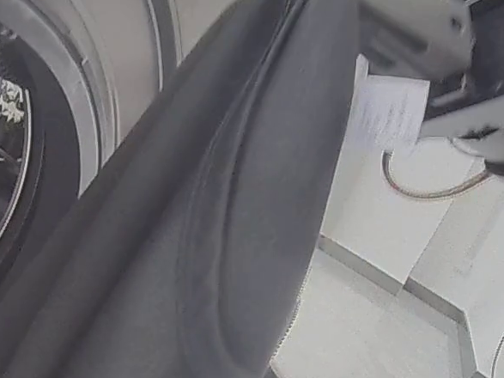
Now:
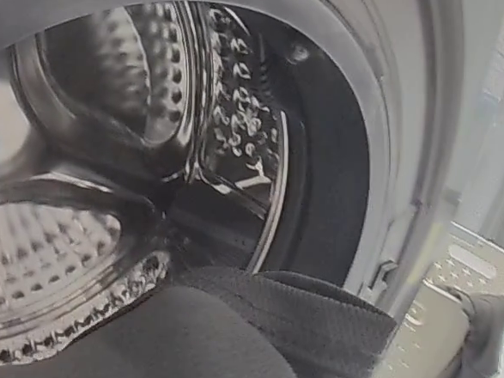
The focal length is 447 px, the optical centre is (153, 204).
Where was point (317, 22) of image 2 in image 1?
[11, 14]
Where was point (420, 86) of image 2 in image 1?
[137, 77]
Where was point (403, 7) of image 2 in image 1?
[115, 9]
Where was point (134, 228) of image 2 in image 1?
out of view
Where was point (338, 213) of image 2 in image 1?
[64, 180]
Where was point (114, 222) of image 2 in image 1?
out of view
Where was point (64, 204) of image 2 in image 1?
out of view
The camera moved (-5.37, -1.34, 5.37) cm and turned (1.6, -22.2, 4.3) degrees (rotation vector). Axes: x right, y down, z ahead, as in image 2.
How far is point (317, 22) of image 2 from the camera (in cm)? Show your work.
Match in image 1: (11, 14)
Lens distortion: too large to triangulate
Depth ~ 15.2 cm
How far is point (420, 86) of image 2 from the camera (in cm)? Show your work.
Match in image 1: (137, 77)
Lens distortion: too large to triangulate
Depth ~ 22.0 cm
